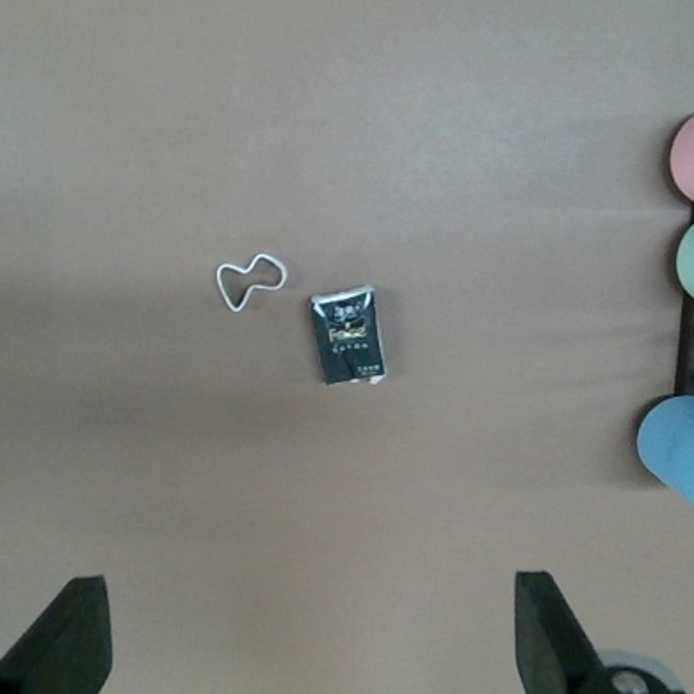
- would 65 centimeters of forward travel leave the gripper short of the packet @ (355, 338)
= no
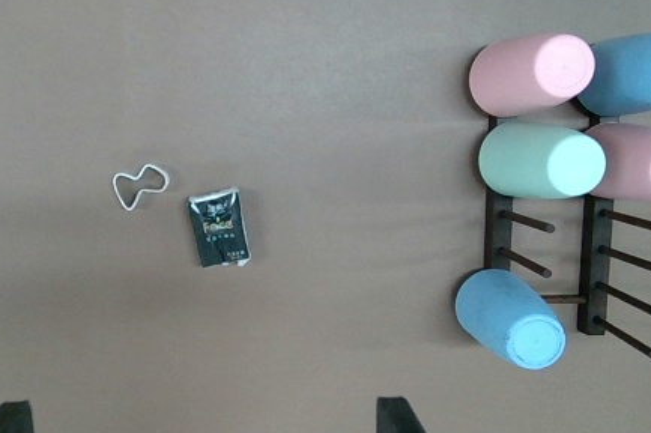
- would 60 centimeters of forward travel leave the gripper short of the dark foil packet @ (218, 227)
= no
